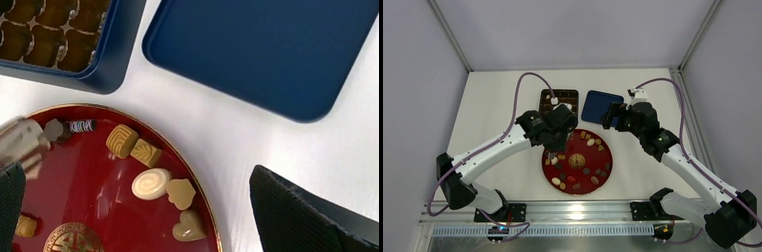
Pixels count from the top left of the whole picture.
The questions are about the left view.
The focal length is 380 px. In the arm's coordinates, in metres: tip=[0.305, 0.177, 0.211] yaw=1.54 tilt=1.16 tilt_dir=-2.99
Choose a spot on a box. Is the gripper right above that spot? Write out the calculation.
Box: pixel (133, 6)
Going straight down, the gripper lands at: (226, 201)
Offset right in the picture ≈ -0.077 m
Offset up in the picture ≈ 0.191 m
Picture right, in the arm's axes = (cos(yaw), sin(yaw)) = (cos(1.54), sin(1.54)) = (0.031, 1.000)
Picture up, in the arm's axes = (-sin(yaw), cos(yaw)) = (-1.000, 0.031)
Move = offset right × picture right + offset up × picture up = -0.077 × (0.031, 1.000) + 0.191 × (-1.000, 0.031) = (-0.193, -0.071) m
Target = tip + move = (0.305, 0.177) + (-0.193, -0.071) = (0.112, 0.106) m
Length of the move = √((-0.193)² + (-0.071)²) = 0.206 m
Lined up (within 0.02 m)? 0.206 ≥ 0.02, so no
